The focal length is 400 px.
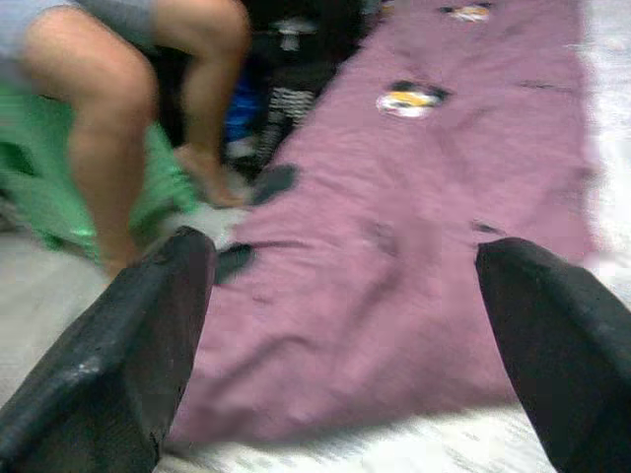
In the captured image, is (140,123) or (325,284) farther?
(140,123)

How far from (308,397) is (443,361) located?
99 mm

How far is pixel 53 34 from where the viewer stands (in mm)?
576

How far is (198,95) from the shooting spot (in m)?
0.887

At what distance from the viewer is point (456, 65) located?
0.729 meters

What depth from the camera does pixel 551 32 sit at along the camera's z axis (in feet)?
2.599

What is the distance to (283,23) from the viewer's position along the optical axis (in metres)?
1.032

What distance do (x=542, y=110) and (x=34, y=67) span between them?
2.461 feet

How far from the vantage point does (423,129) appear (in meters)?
0.579

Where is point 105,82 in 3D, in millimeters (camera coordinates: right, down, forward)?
(-308, -221, 586)

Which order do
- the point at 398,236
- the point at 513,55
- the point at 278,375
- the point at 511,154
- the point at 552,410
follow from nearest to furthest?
the point at 552,410 < the point at 278,375 < the point at 398,236 < the point at 511,154 < the point at 513,55

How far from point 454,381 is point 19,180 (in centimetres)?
102.3

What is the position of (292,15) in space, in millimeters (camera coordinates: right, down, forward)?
(-60, -553, 1015)

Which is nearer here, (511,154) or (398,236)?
(398,236)

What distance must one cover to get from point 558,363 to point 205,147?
101.4cm

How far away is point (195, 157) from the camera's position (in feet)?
3.374

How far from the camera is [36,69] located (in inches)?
23.34

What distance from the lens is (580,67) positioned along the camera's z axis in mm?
672

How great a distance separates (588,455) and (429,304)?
0.233 metres

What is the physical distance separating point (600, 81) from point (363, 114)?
0.418 metres

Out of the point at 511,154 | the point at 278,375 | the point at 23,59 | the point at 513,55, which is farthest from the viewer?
the point at 513,55

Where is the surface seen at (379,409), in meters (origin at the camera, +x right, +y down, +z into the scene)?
(0.044, 0.123, 0.278)

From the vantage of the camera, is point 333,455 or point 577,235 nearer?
point 333,455
